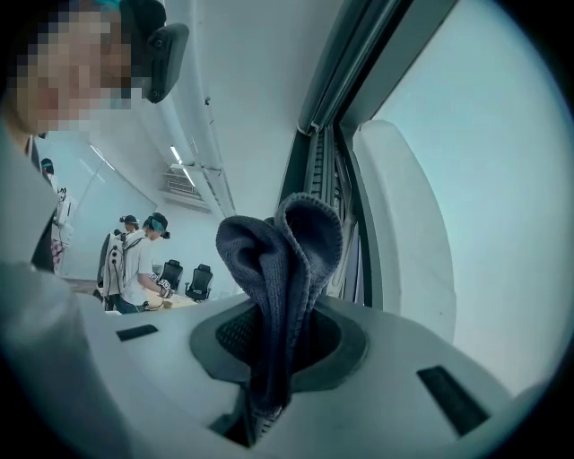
| spatial distance the spot at (217,133) to the cloth at (282,261) (inches) | 19.7 |
| estimated depth of the spot at (411,242) (inches) | 5.1 |
| the spot at (217,133) vs the cloth at (282,261) nearer | cloth at (282,261) |
| farther from camera (the spot at (194,212) vs the spot at (300,180)) | spot at (194,212) |
| camera depth of the spot at (320,246) (inches) | 3.7 |
| direct distance the spot at (300,180)–the spot at (228,286) (inches) | 133.4 |
| the spot at (228,286) depth (from camera) (inches) | 114.8 |
| distance camera to the spot at (167,171) (inches) | 108.4 |
